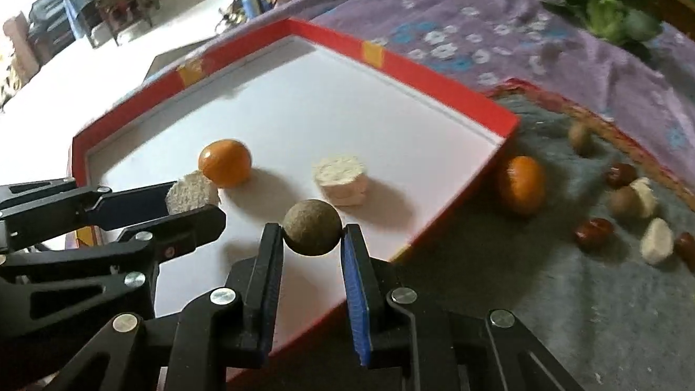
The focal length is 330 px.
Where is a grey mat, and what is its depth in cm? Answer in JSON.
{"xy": [540, 284], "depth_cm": 13.0}
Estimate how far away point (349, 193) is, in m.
0.173
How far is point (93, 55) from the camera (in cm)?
262.2
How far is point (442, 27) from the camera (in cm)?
31.8
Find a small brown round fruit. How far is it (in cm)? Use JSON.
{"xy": [312, 227], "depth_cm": 11.5}
